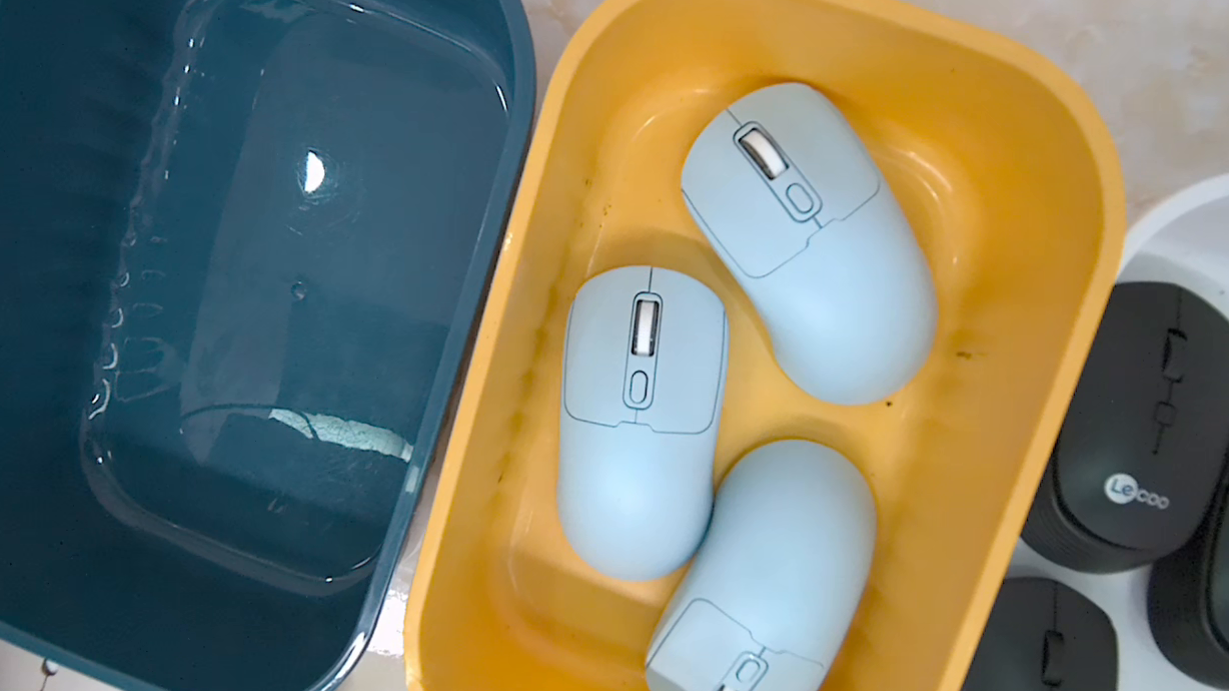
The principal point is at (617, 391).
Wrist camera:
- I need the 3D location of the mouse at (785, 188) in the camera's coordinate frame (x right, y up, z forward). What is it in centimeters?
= (5.6, 5.5, 21.5)
